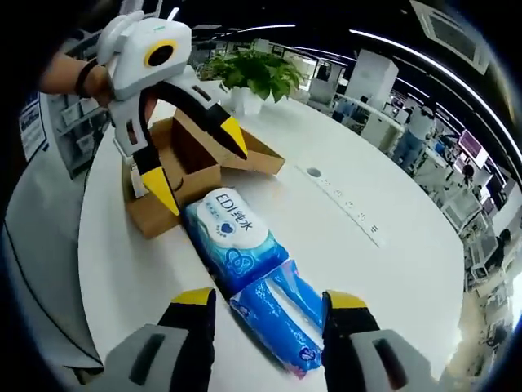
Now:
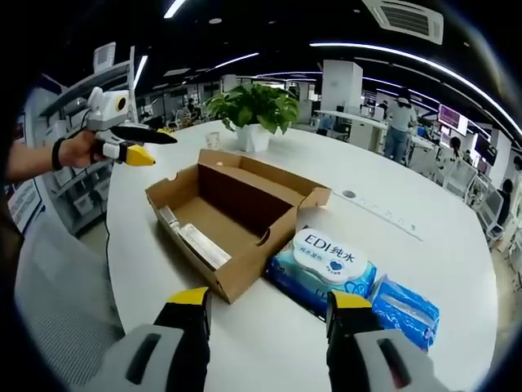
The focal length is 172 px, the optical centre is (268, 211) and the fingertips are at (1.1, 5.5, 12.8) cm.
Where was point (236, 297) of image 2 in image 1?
[153, 235]
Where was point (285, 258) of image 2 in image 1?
[192, 208]
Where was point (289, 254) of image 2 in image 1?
[196, 205]
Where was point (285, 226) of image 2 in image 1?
[206, 180]
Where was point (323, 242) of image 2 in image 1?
[231, 203]
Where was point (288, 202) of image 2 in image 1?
[214, 159]
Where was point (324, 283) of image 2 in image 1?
[210, 241]
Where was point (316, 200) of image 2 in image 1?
[253, 165]
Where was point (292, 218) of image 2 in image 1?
[216, 175]
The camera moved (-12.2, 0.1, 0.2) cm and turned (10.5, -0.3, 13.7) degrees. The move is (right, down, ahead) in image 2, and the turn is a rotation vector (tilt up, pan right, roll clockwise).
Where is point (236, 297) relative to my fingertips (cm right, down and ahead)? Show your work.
In image 1: (153, 235)
Lens distortion: too large to triangulate
Estimated depth ≈ 21.9 cm
Right of the camera ≈ -4.6 cm
Down from the camera ≈ 12.2 cm
Offset = (right, down, depth) - fingertips = (-4.6, 12.2, 21.9) - (1.1, 5.5, 12.8) = (-5.7, 6.7, 9.1) cm
Between the fingers? no
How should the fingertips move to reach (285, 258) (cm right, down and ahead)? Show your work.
In image 1: (192, 208)
Lens distortion: too large to triangulate
Estimated depth ≈ 22.0 cm
Right of the camera ≈ 2.3 cm
Down from the camera ≈ 6.2 cm
Offset = (right, down, depth) - fingertips = (2.3, 6.2, 22.0) - (1.1, 5.5, 12.8) = (1.2, 0.7, 9.2) cm
Between the fingers? no
